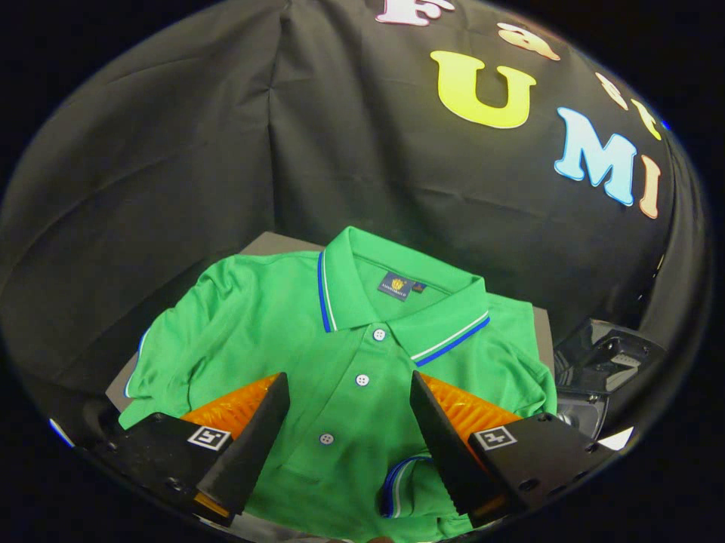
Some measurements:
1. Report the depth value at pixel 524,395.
152 millimetres
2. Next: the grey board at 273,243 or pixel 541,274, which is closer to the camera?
The grey board at 273,243
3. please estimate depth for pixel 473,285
219 millimetres
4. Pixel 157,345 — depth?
153 millimetres
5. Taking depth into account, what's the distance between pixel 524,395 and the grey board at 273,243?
352 millimetres
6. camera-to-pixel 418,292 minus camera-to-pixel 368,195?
-524 millimetres
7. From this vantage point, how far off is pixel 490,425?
75 millimetres
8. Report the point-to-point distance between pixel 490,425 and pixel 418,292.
169 millimetres
